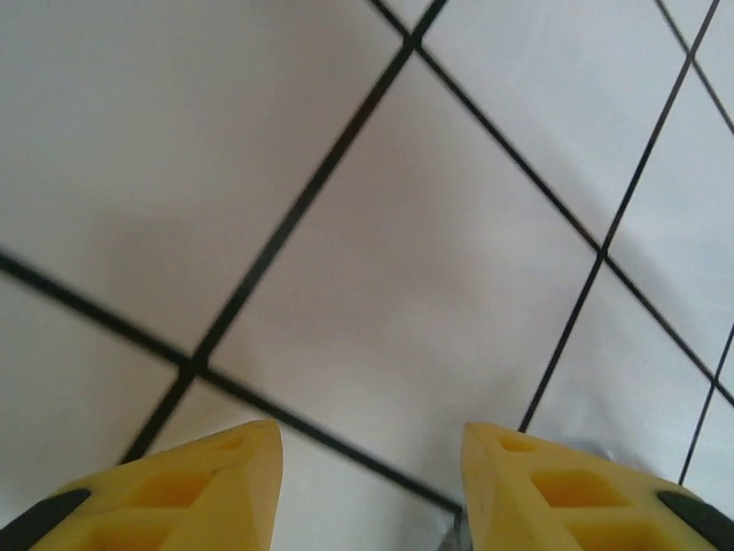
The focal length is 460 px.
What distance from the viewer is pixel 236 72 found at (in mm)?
101

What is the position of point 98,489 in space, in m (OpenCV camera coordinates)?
(-0.039, 0.031, 0.065)

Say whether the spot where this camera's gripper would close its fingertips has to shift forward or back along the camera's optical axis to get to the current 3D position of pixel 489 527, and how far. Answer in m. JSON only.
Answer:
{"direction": "back", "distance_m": 0.018}

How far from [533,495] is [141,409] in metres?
0.077

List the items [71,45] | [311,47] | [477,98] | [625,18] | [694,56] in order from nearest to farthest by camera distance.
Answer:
[71,45], [311,47], [477,98], [625,18], [694,56]

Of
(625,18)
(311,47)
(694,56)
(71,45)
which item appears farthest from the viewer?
(694,56)

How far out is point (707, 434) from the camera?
199 mm

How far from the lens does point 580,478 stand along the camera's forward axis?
2.78 inches

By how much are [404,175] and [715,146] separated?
16.4cm

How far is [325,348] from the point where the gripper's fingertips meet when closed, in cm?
2.8

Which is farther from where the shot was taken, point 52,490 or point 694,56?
point 694,56

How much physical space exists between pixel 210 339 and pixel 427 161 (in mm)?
74

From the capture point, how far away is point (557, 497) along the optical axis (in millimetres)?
72

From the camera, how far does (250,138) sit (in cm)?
10.3

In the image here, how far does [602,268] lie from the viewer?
16.3 centimetres

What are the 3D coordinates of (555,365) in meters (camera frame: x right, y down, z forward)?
(0.064, 0.029, 0.152)

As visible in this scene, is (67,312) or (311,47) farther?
(311,47)

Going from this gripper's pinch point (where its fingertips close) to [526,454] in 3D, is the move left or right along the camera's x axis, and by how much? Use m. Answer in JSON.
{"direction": "right", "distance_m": 0.026}

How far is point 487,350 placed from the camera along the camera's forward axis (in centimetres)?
13.8

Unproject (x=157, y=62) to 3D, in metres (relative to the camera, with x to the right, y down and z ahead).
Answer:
(-0.043, -0.045, 0.094)

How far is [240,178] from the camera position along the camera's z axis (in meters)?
0.102

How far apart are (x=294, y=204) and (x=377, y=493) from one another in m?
0.079

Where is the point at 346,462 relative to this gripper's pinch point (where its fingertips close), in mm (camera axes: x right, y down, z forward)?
(-6, 13, 23)

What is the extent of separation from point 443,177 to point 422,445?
7.6 centimetres

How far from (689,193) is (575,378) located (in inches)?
3.92

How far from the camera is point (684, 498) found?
62 millimetres

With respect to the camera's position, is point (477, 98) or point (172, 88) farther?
point (477, 98)
